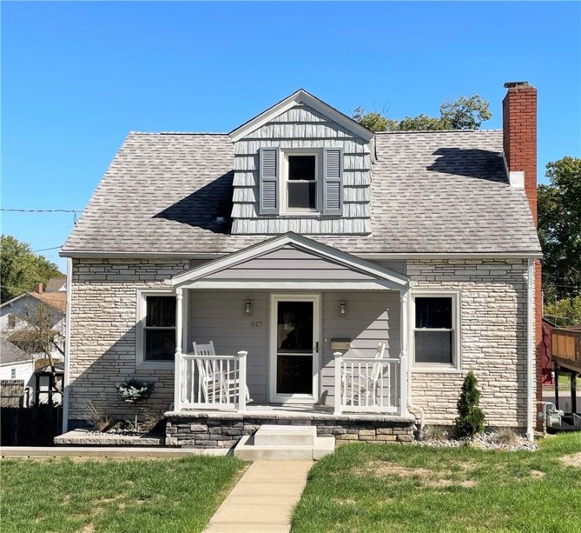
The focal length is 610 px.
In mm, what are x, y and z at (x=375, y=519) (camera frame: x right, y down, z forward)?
(828, 2473, 5918)

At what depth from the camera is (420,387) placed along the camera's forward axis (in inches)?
434

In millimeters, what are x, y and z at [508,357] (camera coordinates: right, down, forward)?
(3929, 1645, 10914)

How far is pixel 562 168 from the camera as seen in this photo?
3559 cm

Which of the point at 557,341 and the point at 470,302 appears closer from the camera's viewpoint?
the point at 470,302

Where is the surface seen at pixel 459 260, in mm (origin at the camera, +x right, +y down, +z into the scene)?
(3108, -108, 11109)

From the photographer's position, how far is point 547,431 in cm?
1209

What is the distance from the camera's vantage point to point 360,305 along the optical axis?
1119cm

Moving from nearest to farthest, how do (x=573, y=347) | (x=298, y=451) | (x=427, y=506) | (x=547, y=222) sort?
(x=427, y=506), (x=298, y=451), (x=573, y=347), (x=547, y=222)

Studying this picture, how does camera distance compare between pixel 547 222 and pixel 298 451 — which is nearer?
pixel 298 451

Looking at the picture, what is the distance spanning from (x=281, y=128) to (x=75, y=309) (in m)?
5.30

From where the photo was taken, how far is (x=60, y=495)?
6855mm

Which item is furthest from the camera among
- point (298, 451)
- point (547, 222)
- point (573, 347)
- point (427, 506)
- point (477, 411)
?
point (547, 222)

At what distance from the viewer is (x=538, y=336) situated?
37.4 feet

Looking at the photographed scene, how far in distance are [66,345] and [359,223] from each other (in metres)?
6.03

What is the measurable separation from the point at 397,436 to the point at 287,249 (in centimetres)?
355

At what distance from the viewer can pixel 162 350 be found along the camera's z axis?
11.7 metres

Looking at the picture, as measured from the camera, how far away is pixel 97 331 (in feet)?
37.9

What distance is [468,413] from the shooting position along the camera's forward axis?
1050 centimetres

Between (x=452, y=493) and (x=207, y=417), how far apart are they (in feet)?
14.7

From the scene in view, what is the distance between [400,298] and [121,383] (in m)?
5.42

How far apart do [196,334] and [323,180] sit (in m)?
3.85

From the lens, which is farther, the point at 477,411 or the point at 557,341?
the point at 557,341
